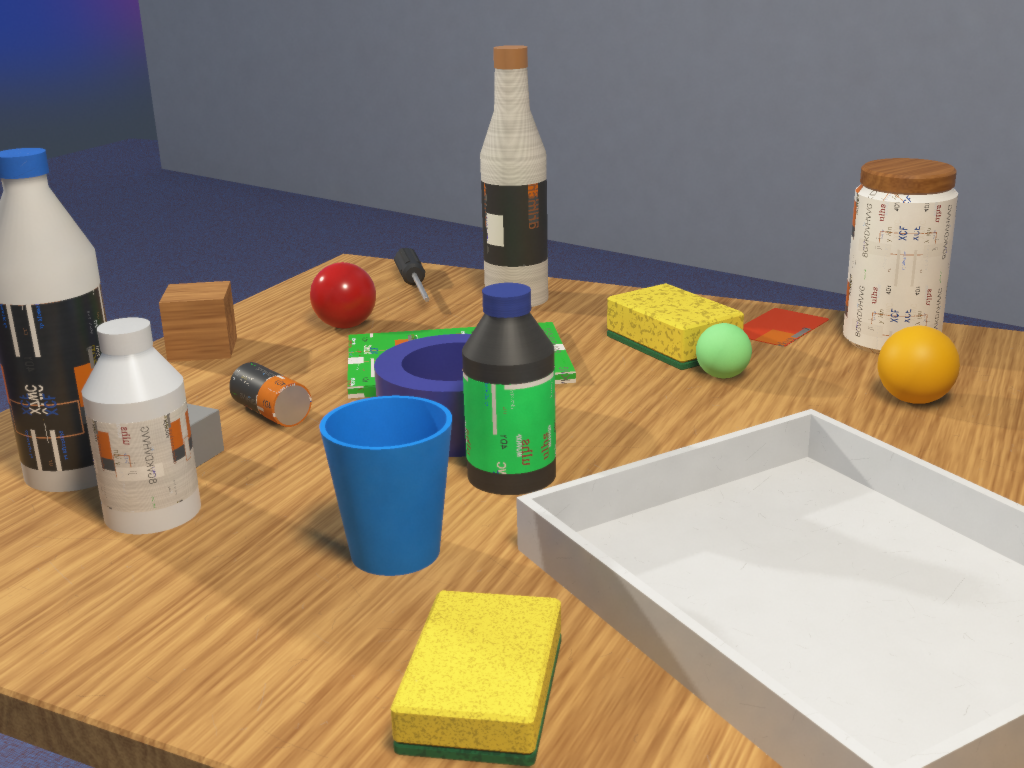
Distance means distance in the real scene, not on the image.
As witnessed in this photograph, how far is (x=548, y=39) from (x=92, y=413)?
12.455ft

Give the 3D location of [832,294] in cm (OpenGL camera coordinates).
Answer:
(104.1, 29.1, -381.4)

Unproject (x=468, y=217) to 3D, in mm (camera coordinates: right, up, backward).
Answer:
(-177, 676, -4763)

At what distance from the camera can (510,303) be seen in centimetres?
70.9

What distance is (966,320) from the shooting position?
11.637ft

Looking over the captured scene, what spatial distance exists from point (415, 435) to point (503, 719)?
221mm

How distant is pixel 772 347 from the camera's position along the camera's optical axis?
0.976 meters

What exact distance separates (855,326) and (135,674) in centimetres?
63.1

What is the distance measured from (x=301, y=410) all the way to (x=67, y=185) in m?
5.329

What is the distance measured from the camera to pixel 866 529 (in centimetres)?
68.4

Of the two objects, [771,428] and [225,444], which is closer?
[771,428]

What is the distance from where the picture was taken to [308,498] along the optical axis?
74.5cm

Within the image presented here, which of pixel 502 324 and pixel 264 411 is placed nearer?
pixel 502 324

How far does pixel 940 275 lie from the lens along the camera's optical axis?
926mm

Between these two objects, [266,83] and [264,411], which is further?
[266,83]

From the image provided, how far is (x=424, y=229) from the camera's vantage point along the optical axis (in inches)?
186.13

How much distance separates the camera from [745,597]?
62.1cm

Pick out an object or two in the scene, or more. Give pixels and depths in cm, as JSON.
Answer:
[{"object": "jar", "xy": [899, 249], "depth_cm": 91.3}, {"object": "screwdriver", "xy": [411, 269], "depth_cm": 115.1}]
